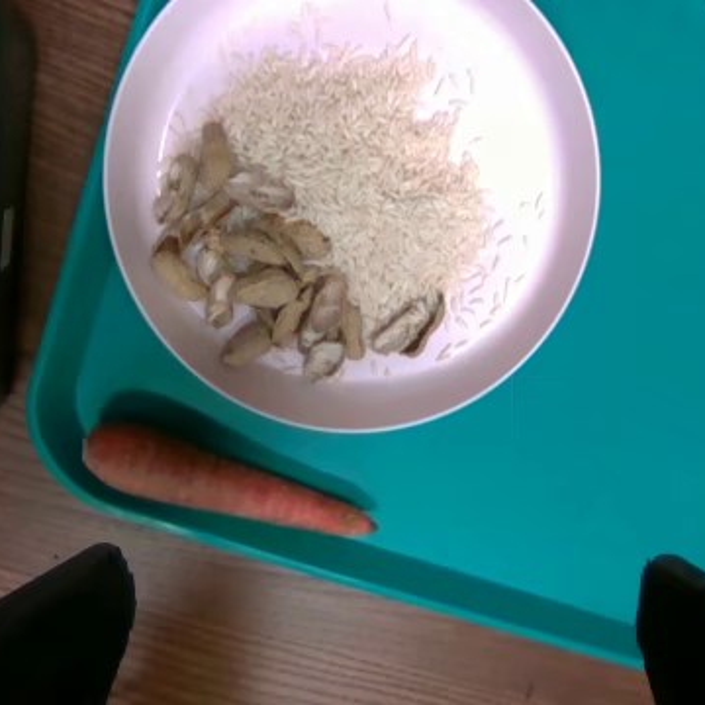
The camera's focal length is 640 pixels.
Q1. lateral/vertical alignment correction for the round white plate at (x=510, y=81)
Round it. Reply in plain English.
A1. Shift it 5 centimeters to the right and 6 centimeters up.

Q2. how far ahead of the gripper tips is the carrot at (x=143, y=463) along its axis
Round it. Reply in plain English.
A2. Roughly 14 centimeters.

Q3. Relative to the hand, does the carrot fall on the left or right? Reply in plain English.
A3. Left.

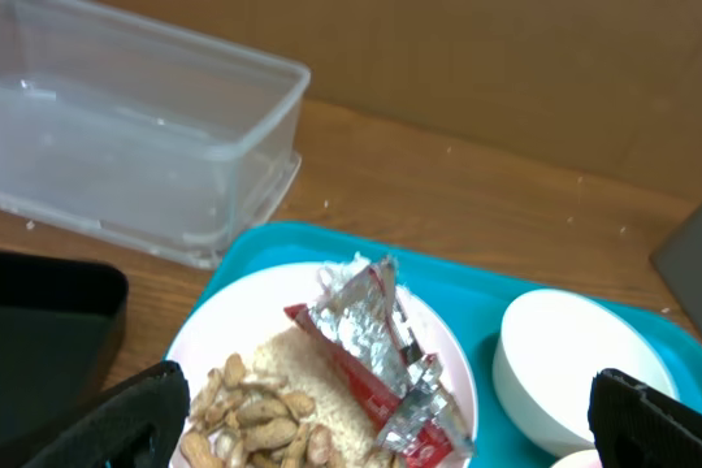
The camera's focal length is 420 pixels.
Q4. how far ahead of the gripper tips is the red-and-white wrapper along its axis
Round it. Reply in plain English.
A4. Roughly 13 centimeters.

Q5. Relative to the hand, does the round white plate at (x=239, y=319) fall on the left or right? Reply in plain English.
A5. Left.

